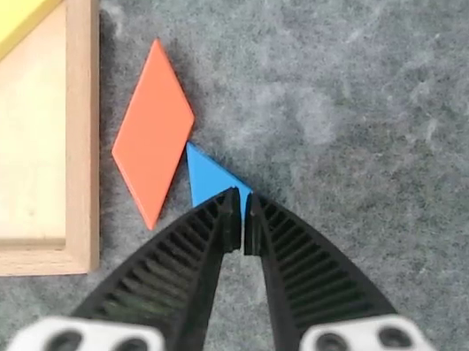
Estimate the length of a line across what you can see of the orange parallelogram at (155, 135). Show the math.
Physical span ≈ 2.6 cm
Endpoints: (121, 122), (184, 146)
Span in the image = √((184 − 121)² + (146 − 122)²) = 67 px
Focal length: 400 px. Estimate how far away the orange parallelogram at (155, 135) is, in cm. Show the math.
Depth = focal length × physical span / span in the image = 400 × 2.6 / 67 = 15.5 cm
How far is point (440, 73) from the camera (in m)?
0.172
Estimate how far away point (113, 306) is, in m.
0.082
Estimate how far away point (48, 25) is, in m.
0.159
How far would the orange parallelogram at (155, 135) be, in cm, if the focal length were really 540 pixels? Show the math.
Depth = focal length × physical span / span in the image = 540 × 2.6 / 67 = 21.0 cm
